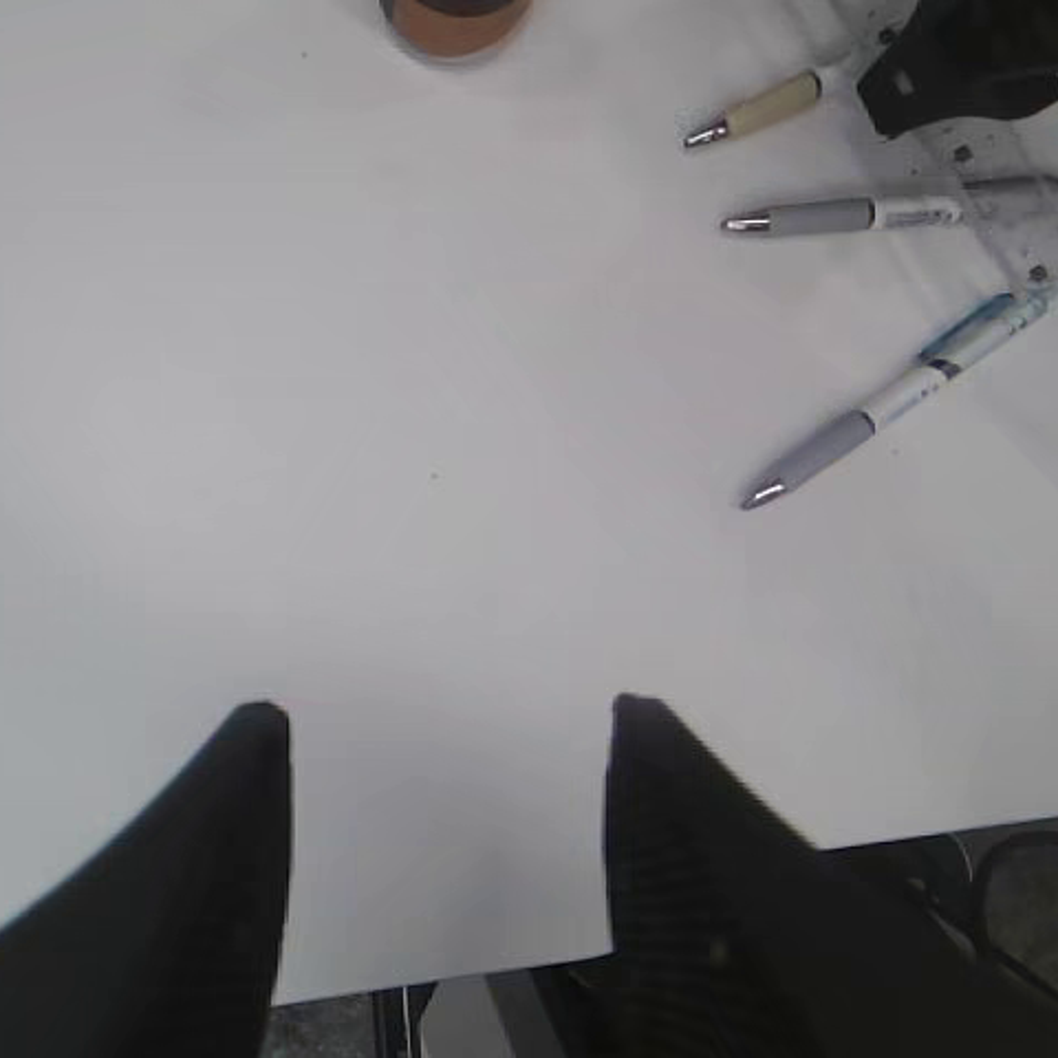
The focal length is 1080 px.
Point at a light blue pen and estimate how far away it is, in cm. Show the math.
Location: (1008, 314)
Endpoints: (740, 504), (1042, 289)
Span in pixels = √((1042 - 740)² + (504 - 289)²) = 371 px
True span ≈ 14.2 cm
Depth = focal length × true span / span in pixels = 1080 × 14.2 / 371 = 41.3 cm
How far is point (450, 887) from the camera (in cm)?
37.5
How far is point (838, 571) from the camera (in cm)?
39.7
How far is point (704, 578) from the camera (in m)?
0.393
